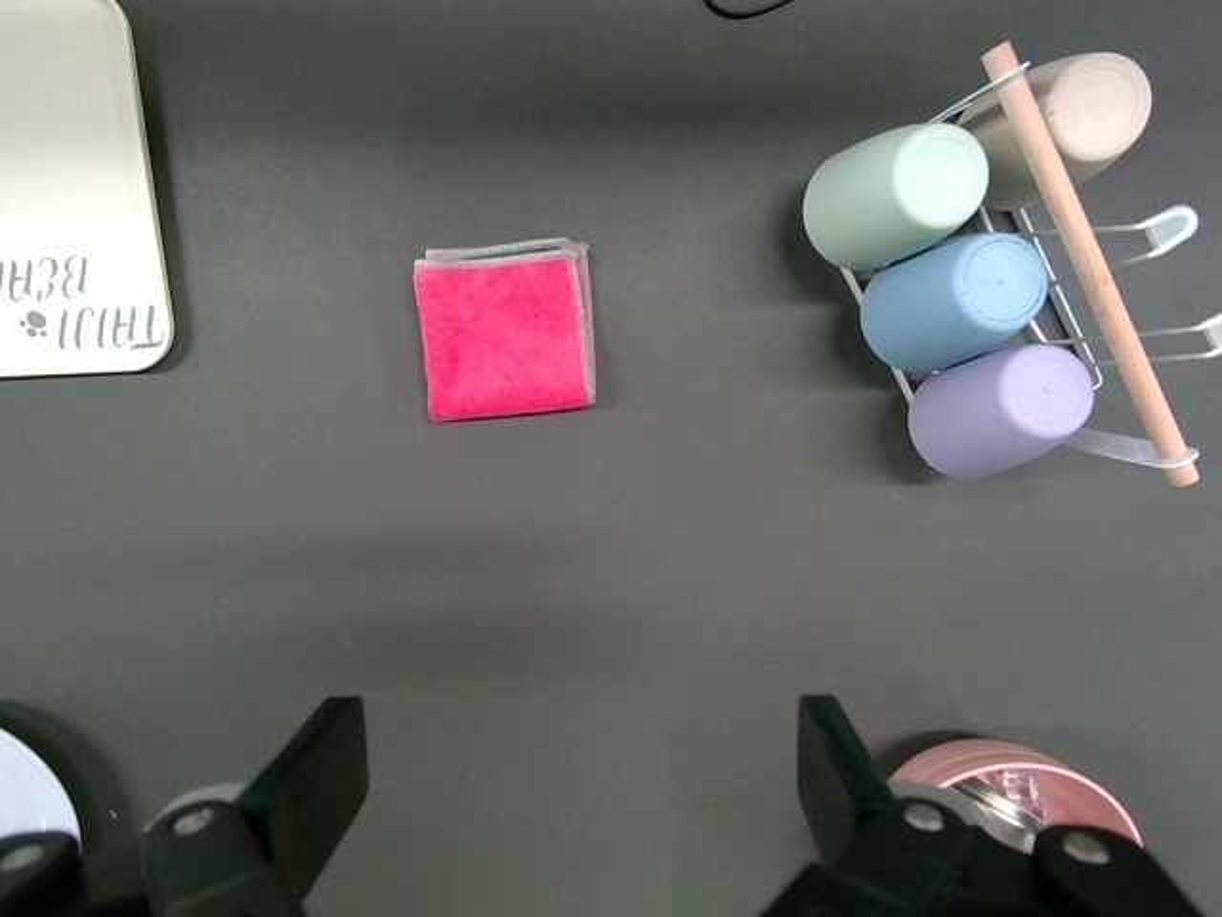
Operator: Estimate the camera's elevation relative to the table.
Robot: 0.557 meters
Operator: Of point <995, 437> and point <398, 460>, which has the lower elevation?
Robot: point <398, 460>
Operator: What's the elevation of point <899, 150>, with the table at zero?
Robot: 0.150 meters
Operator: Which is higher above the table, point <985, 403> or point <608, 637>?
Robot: point <985, 403>
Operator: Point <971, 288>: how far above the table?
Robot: 0.152 meters
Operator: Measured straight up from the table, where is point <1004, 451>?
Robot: 0.138 meters
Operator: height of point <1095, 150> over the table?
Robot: 0.153 meters
